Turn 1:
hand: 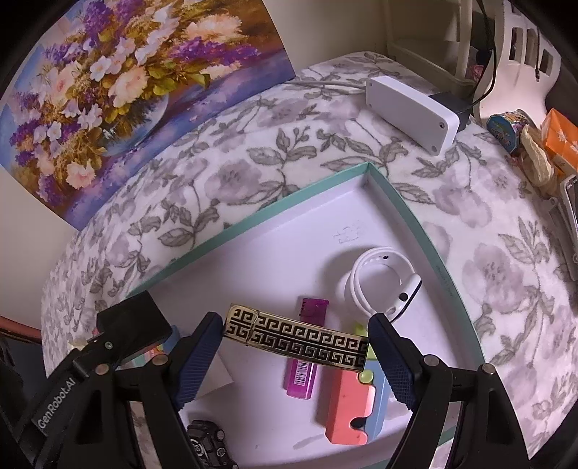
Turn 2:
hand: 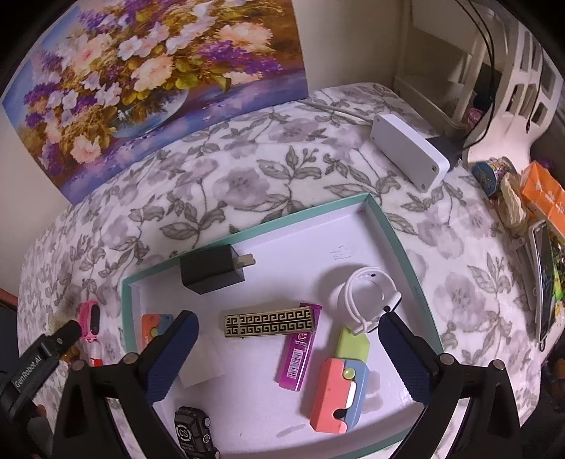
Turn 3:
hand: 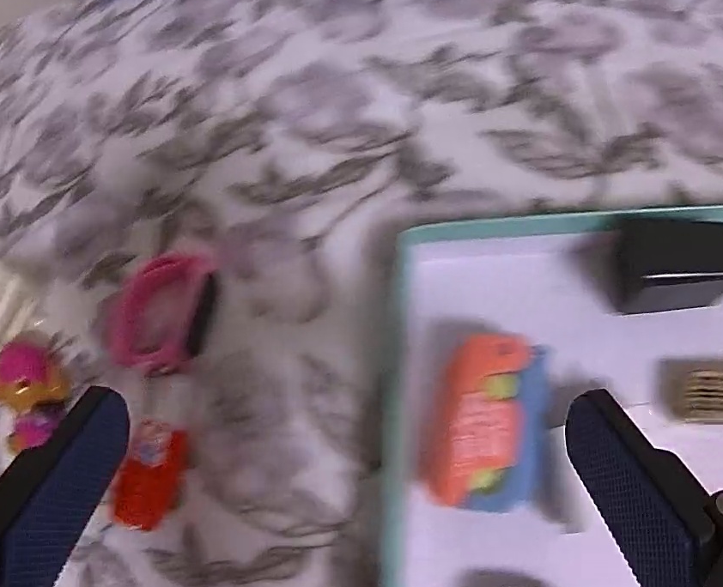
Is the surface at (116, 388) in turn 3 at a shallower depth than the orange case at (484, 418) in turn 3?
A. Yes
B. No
B.
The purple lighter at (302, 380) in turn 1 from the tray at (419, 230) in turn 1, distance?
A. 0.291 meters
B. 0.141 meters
B.
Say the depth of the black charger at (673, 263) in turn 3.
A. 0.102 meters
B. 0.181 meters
B.
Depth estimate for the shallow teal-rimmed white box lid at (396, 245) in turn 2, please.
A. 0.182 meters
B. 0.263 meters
A.
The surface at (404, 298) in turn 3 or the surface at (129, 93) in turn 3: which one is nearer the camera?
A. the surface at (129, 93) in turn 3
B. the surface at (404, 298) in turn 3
B.
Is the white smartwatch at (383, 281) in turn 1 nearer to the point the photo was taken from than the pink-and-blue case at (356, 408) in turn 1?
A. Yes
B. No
B.
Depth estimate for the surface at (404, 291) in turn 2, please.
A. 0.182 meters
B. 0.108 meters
A.
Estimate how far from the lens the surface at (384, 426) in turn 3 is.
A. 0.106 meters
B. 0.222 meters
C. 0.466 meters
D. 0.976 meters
B.
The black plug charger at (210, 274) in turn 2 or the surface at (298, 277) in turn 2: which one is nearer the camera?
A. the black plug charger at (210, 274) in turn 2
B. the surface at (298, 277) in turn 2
A.
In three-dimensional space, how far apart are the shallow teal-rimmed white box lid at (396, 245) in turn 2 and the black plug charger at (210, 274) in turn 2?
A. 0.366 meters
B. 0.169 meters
B.
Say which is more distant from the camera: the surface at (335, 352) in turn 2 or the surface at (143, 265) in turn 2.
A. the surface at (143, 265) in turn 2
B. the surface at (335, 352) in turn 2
A.
